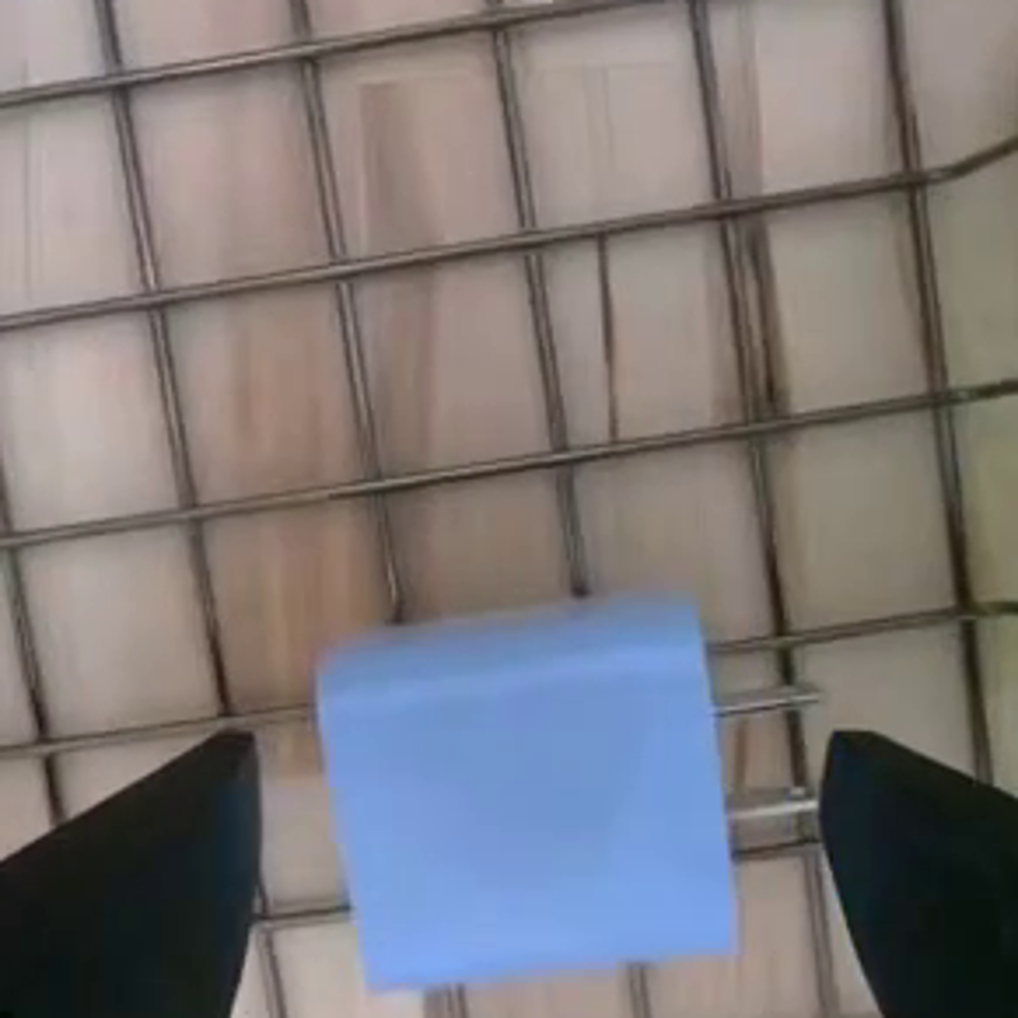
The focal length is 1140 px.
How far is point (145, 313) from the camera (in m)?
0.150
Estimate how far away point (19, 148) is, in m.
0.148
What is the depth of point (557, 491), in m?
0.152
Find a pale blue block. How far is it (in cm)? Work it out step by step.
Pixel: (522, 792)
Endpoints: (335, 818), (724, 770)
Size in pixels = sqrt((724 - 335)^2 + (818 - 770)^2) = 392 px
True size ≈ 4.4 cm
Depth = focal length * true size / size in pixels = 1140 * 4.4 / 392 = 12.8 cm
